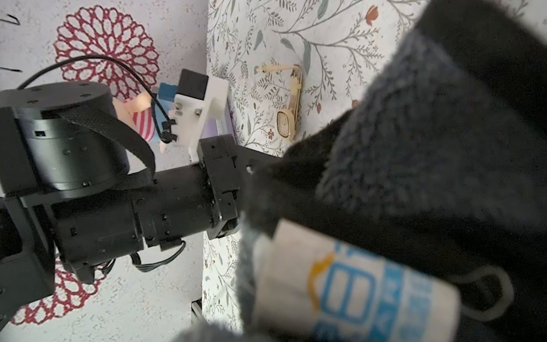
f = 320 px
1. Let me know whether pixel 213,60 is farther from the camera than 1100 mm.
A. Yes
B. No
B.
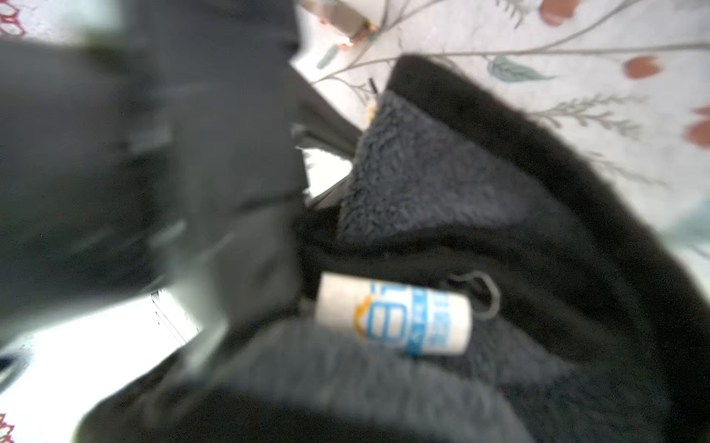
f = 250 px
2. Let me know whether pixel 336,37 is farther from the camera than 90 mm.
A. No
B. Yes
B.
